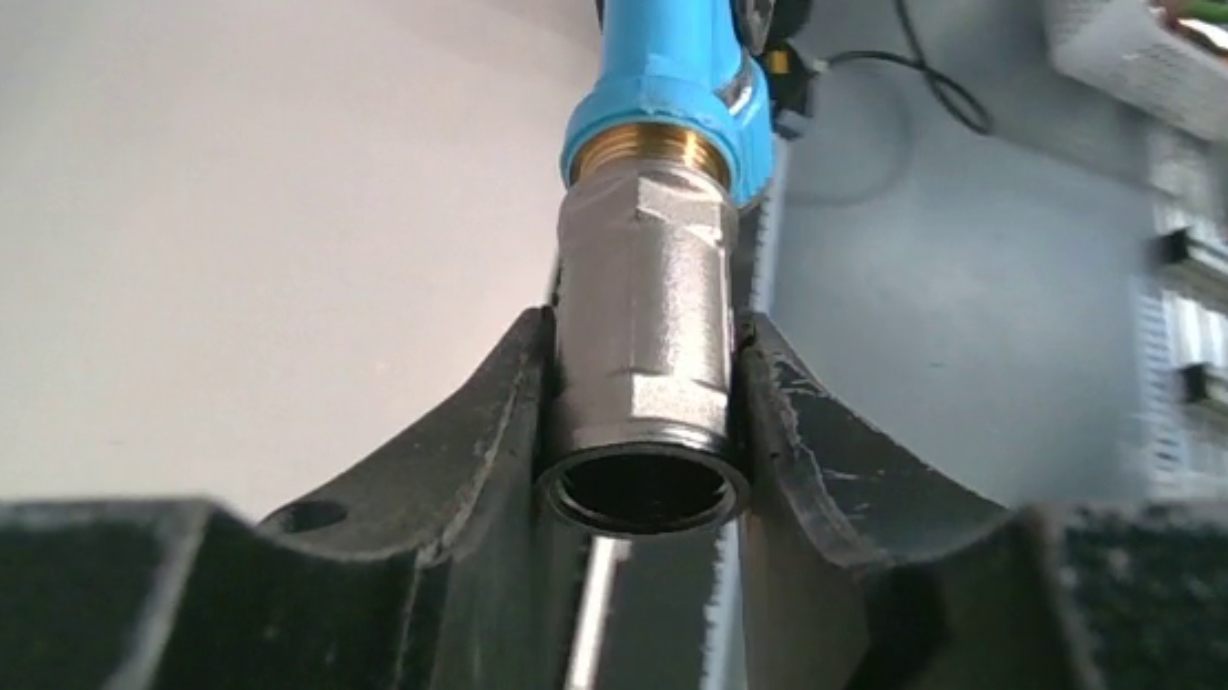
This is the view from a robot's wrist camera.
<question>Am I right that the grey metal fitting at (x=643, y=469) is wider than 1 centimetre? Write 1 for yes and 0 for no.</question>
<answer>1</answer>
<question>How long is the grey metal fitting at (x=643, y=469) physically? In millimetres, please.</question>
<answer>~50 millimetres</answer>
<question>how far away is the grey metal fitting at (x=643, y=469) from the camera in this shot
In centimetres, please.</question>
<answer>~12.0 centimetres</answer>
